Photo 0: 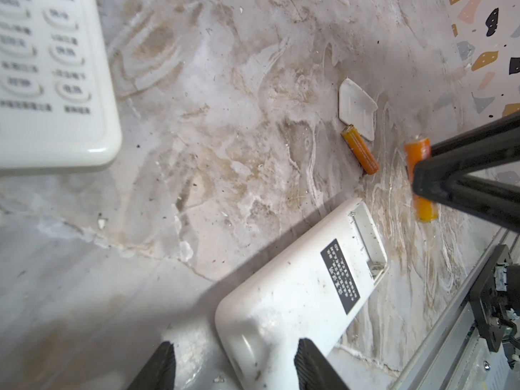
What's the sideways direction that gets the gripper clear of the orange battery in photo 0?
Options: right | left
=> left
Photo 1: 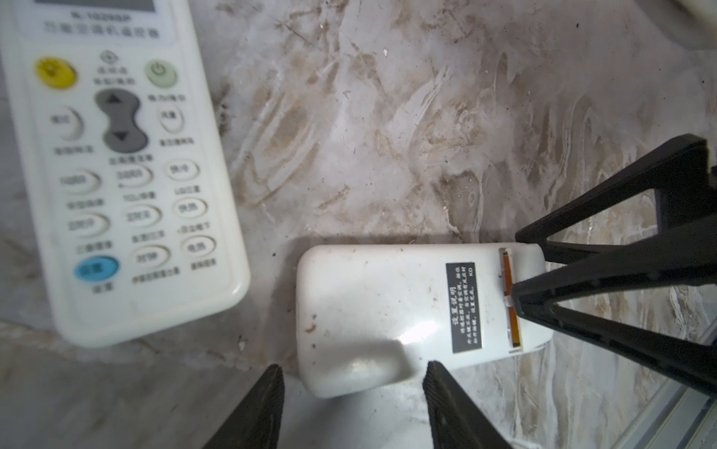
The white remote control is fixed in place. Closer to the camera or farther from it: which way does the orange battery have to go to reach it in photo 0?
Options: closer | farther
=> closer
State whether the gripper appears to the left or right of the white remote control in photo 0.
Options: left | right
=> right
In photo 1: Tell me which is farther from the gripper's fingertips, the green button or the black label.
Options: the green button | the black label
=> the green button
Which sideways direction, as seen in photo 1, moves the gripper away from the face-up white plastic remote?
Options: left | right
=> right
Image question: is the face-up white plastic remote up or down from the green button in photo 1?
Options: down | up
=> down
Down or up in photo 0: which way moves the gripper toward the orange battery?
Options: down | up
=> up
